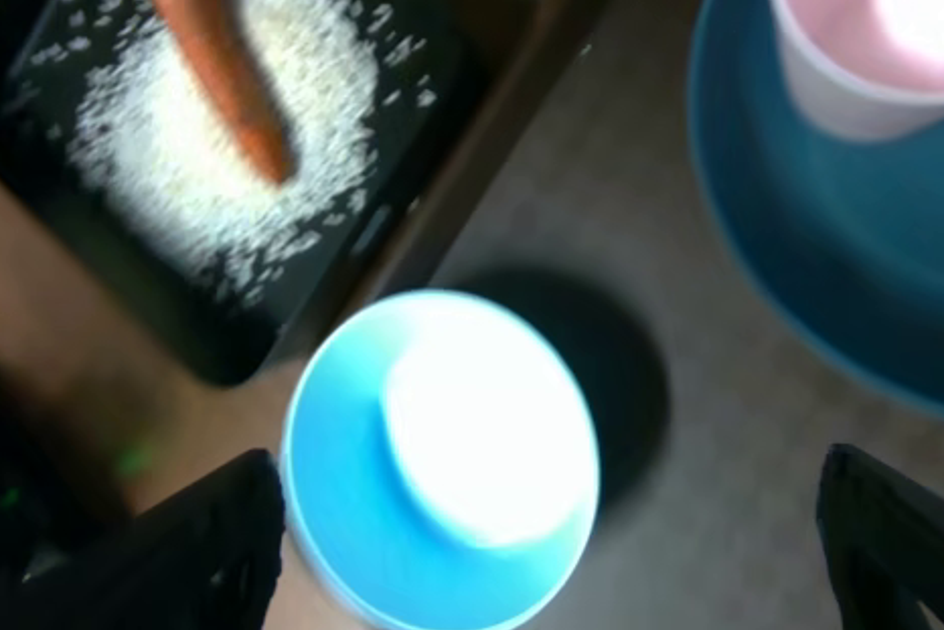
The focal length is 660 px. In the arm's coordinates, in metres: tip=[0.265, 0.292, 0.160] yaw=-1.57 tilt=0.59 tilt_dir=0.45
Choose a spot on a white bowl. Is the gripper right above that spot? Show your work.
White bowl: pixel (444, 454)
Spot straight below the gripper: (655, 396)
Error right in the picture ≈ -0.087 m
Error up in the picture ≈ -0.027 m
Picture right, in the arm's axes = (cos(yaw), sin(yaw)) = (cos(-1.57), sin(-1.57)) = (0.001, -1.000)
Picture up, in the arm's axes = (-sin(yaw), cos(yaw)) = (1.000, 0.001)
Move = error right · picture right + error up · picture up = -0.087 · (0.001, -1.000) + (-0.027) · (1.000, 0.001) = (-0.027, 0.087) m
Target = tip + move = (0.265, 0.292) + (-0.027, 0.087) = (0.238, 0.379) m
Length of the move = √((-0.027)² + 0.087²) = 0.091 m
Lined up (within 0.02 m)? 0.091 ≥ 0.02, so no
